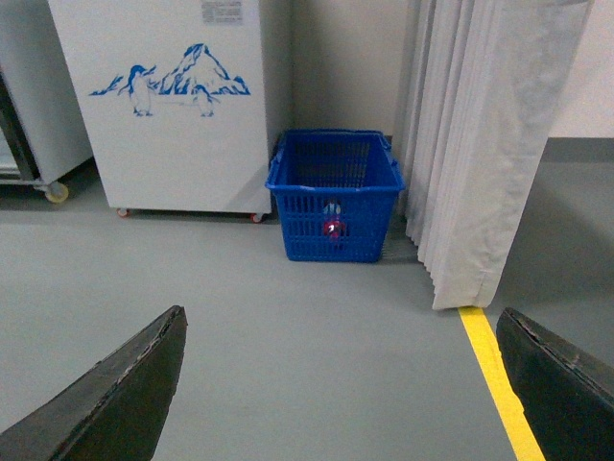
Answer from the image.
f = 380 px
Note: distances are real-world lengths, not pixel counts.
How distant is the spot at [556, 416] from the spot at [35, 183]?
I get 1.409 m.
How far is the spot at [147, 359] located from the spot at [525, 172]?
Approximately 0.724 m.
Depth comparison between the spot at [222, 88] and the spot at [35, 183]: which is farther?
The spot at [35, 183] is the more distant one.
